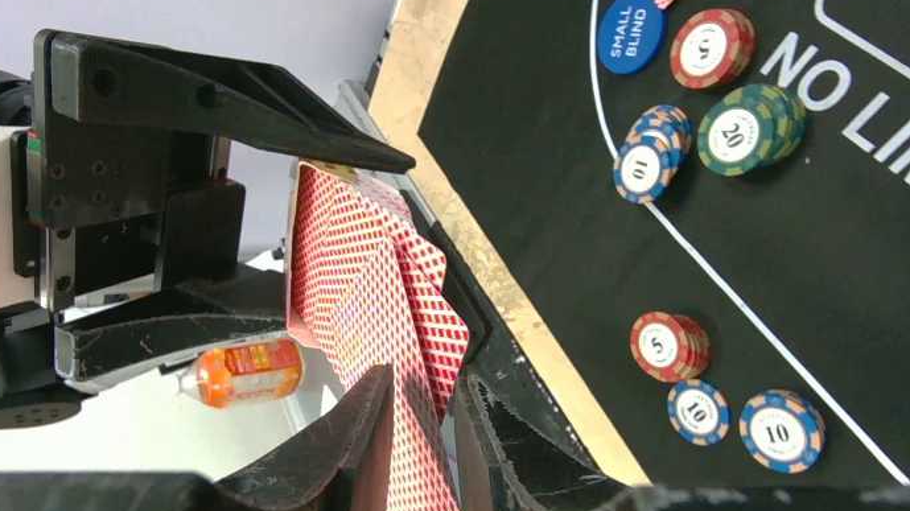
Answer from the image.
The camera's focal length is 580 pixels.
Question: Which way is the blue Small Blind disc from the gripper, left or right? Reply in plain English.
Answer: Compared with the jaws, the blue Small Blind disc is off to the right.

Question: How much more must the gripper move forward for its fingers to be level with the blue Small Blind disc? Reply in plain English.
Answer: The axial distance from the jaws to the blue Small Blind disc is 0.282 meters.

